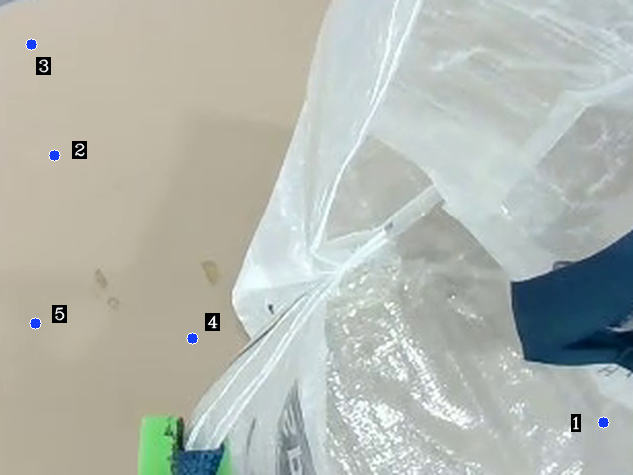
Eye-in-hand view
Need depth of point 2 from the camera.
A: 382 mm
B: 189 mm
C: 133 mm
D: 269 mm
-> A: 382 mm
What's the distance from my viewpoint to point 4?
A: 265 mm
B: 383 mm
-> B: 383 mm
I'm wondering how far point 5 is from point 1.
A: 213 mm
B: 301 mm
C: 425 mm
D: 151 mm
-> B: 301 mm
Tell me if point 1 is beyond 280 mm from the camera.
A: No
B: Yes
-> B: Yes
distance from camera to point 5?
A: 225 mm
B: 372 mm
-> B: 372 mm
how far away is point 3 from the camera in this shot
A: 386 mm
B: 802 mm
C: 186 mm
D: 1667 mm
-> A: 386 mm
